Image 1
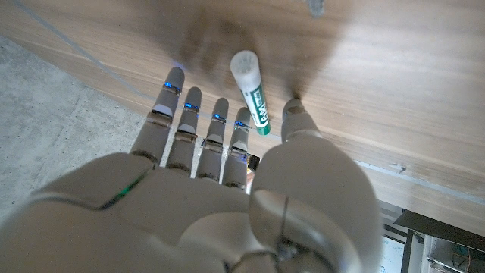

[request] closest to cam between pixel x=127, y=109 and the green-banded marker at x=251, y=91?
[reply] the green-banded marker at x=251, y=91
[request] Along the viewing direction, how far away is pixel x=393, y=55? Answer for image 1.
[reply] 80 mm
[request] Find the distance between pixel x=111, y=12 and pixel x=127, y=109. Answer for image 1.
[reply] 534 mm
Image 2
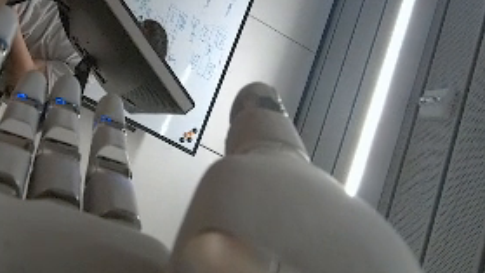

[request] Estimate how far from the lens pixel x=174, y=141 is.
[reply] 2099 mm
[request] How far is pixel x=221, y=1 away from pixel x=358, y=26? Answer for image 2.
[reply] 871 mm
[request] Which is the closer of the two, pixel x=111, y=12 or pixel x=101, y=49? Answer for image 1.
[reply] pixel x=111, y=12
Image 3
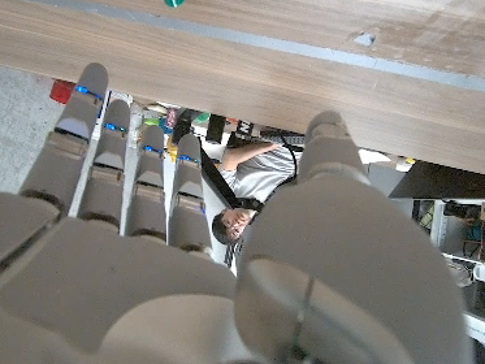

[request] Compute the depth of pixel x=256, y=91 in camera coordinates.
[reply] 398 mm
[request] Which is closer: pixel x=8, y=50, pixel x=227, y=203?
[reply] pixel x=8, y=50
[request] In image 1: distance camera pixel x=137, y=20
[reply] 125 mm
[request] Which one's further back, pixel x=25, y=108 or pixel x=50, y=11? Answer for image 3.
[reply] pixel x=25, y=108
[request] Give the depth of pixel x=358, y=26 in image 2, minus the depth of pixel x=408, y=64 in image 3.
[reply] 2295 mm
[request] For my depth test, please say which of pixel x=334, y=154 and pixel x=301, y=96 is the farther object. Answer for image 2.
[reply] pixel x=301, y=96
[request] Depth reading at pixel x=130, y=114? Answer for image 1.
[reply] 598 mm
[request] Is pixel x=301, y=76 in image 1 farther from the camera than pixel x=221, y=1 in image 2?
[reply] no
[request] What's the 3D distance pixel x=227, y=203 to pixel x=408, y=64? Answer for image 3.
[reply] 676 mm
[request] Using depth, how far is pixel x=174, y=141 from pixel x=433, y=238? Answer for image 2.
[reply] 1159 mm
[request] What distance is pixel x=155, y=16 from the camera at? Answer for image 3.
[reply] 266 mm
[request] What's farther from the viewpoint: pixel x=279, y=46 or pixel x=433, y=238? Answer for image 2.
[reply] pixel x=279, y=46
